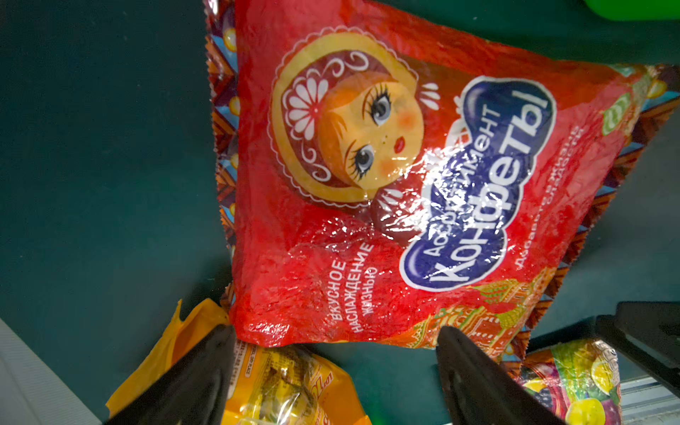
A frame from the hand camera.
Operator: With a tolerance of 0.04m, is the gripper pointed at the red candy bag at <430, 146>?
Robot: no
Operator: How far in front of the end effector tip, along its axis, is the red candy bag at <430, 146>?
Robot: 4.4cm
